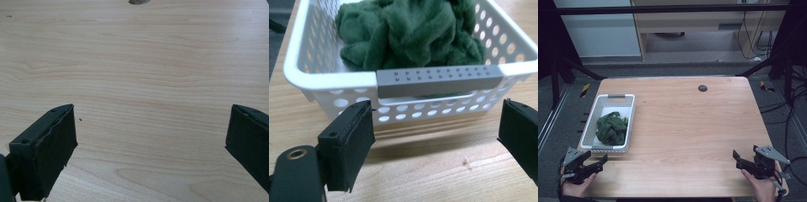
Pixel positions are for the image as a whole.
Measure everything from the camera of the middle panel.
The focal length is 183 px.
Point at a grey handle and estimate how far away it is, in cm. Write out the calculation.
Pixel: (440, 79)
Edges: (440, 67), (441, 94)
Size in the image = sqrt((441 - 440)^2 + (94 - 67)^2) = 27 px
True size ≈ 1.7 cm
Depth = focal length * true size / size in the image = 183 * 1.7 / 27 = 11.5 cm
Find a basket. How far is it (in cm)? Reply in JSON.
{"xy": [315, 79], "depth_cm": 9.4}
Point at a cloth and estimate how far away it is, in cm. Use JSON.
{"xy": [407, 33], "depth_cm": 13.2}
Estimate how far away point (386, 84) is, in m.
0.10
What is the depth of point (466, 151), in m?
0.16
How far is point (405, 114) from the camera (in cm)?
15.5
